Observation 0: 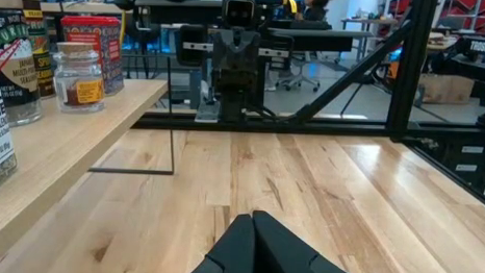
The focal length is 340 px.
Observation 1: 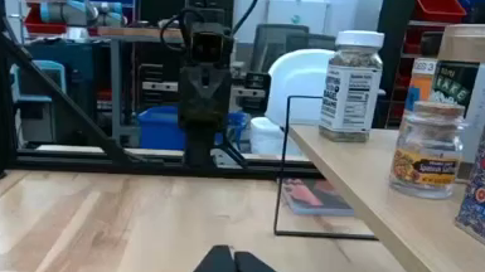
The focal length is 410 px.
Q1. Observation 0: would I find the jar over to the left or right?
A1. Left

